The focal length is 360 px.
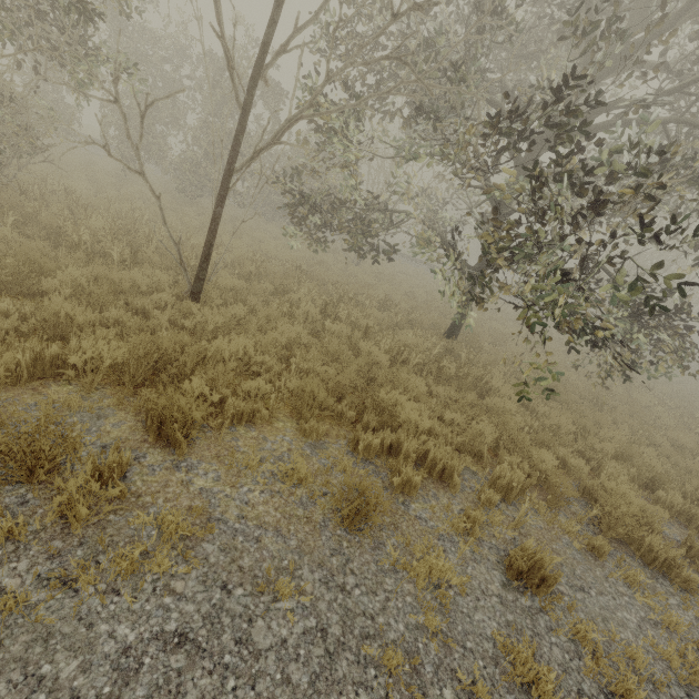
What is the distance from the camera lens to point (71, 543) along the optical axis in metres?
2.59

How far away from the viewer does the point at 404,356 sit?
7.77 m

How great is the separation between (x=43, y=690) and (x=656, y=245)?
6.31 meters

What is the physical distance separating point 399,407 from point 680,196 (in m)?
4.83

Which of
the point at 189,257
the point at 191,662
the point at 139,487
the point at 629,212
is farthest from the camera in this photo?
the point at 189,257

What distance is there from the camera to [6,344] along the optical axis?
4044 millimetres

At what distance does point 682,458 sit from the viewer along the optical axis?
9.07 m

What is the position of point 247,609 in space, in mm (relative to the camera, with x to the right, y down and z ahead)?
(-757, 1939, 2633)

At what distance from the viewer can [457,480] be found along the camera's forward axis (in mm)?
4691

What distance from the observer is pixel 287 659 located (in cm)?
245

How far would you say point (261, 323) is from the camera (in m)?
7.06

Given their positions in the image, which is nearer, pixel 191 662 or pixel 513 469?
pixel 191 662

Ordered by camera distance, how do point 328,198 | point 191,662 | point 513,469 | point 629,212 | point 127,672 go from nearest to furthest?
1. point 127,672
2. point 191,662
3. point 629,212
4. point 513,469
5. point 328,198

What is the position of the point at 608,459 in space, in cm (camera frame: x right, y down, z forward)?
(543, 232, 748)

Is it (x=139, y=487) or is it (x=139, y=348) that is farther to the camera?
(x=139, y=348)

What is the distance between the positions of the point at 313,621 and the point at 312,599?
16 cm

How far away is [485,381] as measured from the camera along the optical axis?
8.73 m

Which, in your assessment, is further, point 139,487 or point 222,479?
point 222,479

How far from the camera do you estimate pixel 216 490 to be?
3.45 metres

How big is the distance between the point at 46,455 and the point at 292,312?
6.26 metres

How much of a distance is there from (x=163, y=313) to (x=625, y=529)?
7.63m

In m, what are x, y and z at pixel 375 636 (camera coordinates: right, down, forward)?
(0.20, 2.27, 2.80)

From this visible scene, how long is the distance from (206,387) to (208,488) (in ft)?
4.00
